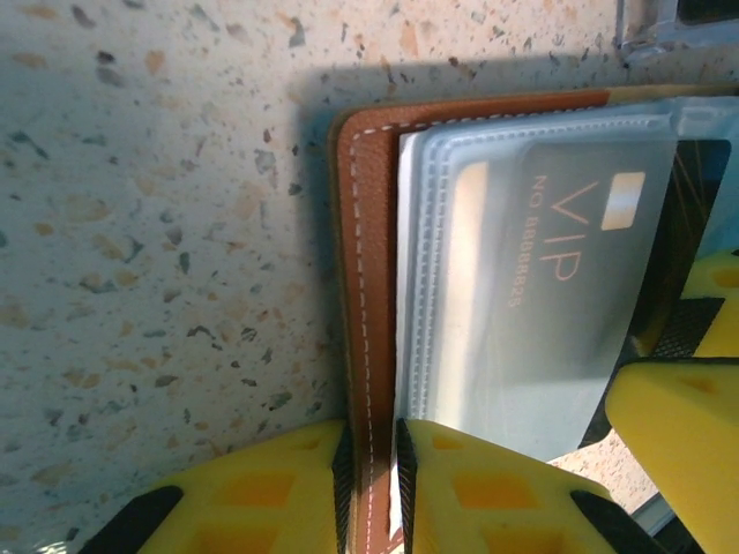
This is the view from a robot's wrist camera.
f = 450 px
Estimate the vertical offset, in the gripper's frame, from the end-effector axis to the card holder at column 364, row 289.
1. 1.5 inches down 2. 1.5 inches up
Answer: 2.
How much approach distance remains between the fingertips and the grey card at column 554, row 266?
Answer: 0.5 inches
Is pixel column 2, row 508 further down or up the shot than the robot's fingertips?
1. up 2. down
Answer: 2.
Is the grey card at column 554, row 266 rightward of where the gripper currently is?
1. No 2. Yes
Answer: 2.
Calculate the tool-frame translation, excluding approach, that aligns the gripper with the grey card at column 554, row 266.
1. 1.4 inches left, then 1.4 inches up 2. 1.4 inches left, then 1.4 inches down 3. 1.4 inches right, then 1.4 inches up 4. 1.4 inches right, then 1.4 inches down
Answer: 3.
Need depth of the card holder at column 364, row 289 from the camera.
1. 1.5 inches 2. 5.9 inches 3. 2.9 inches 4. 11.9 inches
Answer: 3.
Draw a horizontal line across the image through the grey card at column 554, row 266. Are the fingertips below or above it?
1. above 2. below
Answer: 2.
